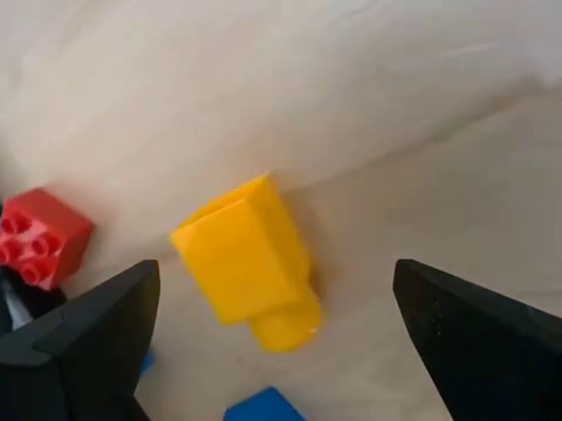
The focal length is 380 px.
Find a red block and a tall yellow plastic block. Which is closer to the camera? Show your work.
Red block: pixel (43, 234), depth ≈ 15.6 cm
Tall yellow plastic block: pixel (237, 241), depth ≈ 11.7 cm
Depths: 11.7 < 15.6
Closer to the camera: tall yellow plastic block
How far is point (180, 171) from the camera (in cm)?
14.9
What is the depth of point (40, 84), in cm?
15.5
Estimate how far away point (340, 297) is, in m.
0.146
